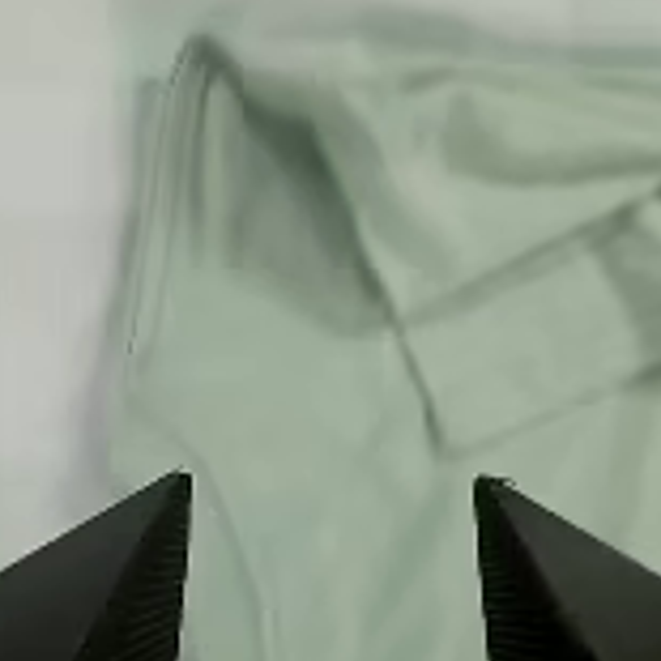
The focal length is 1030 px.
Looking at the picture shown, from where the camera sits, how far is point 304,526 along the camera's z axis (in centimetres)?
32.1

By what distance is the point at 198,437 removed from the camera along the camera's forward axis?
308 mm

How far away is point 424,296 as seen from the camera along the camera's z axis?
1.092 feet

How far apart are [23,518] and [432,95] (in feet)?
0.596

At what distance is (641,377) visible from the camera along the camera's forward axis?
363mm

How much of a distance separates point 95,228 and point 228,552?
0.105m

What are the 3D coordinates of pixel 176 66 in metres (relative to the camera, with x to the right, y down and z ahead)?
(-0.045, -0.077, 0.302)

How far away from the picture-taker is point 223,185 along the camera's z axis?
12.19 inches

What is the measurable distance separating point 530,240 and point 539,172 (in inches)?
0.92

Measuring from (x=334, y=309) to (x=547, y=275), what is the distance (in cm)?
7.8

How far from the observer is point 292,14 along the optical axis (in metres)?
0.317

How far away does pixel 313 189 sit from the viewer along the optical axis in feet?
1.048

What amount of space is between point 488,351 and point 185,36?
13.9 centimetres

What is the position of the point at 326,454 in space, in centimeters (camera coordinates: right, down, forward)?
(-0.1, 3.9, 32.3)

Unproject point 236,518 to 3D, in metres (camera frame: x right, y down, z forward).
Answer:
(-0.029, 0.058, 0.314)

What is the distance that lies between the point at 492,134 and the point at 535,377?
83mm

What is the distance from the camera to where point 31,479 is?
29.2 cm

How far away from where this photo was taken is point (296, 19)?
1.042ft
